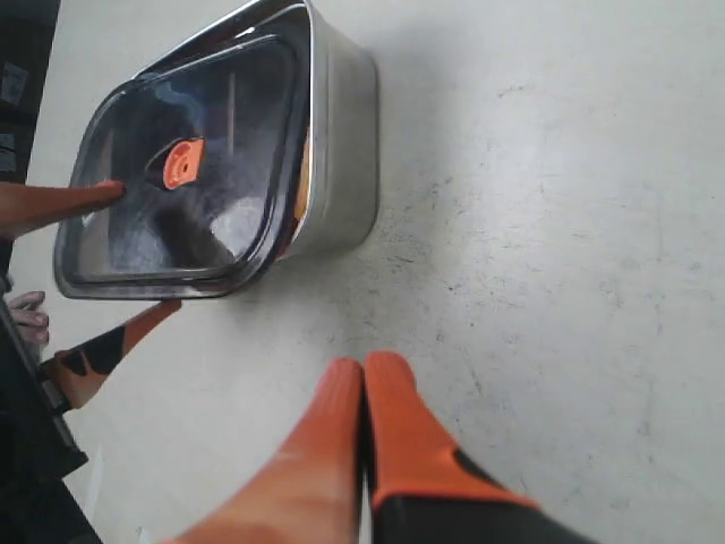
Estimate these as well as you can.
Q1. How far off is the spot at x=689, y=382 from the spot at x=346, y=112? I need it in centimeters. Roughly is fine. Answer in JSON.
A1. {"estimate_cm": 19}

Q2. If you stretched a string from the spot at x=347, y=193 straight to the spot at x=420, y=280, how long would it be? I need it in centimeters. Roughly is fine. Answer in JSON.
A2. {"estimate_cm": 6}

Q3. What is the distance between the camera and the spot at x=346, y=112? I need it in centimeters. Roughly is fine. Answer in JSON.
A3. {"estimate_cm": 28}

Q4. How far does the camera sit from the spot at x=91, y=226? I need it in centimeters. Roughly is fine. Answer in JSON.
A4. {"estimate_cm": 34}

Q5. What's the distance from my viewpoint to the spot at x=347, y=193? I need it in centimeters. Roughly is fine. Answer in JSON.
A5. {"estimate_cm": 28}

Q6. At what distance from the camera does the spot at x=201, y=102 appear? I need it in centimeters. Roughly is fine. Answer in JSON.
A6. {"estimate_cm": 30}

